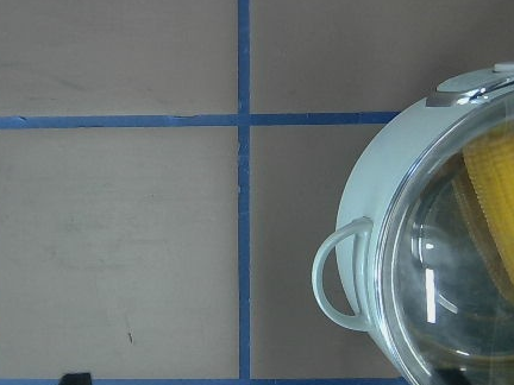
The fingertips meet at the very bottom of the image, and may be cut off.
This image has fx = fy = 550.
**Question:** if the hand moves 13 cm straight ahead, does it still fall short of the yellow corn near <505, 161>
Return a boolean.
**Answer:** true

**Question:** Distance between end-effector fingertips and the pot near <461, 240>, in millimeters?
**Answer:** I estimate 327 mm.

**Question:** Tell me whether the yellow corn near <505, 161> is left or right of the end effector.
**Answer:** Right for the yellow corn near <505, 161>.

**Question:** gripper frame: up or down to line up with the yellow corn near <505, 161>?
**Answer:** It's up in the gripper's frame.

